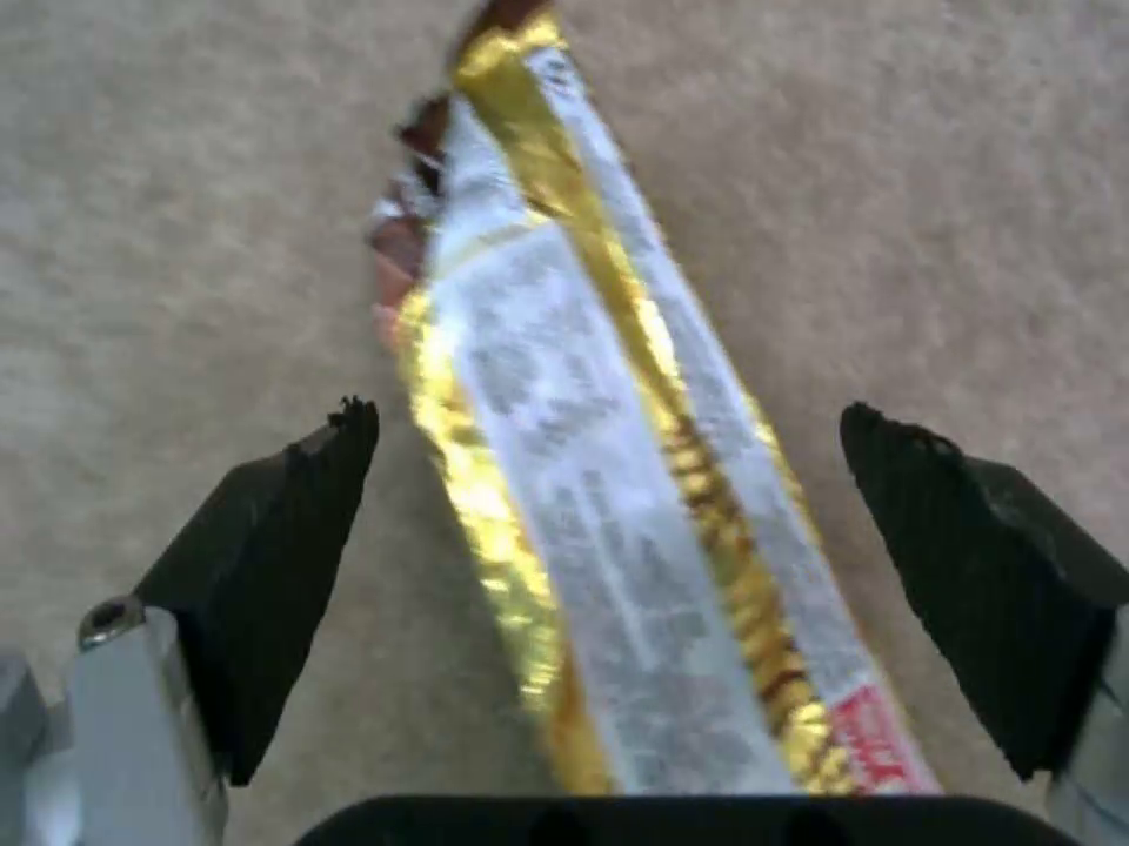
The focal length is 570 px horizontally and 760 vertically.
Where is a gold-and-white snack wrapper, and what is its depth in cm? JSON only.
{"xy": [588, 507], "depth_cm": 11.7}
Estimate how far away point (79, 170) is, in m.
0.145
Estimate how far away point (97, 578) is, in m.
0.128
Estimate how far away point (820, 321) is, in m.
0.143
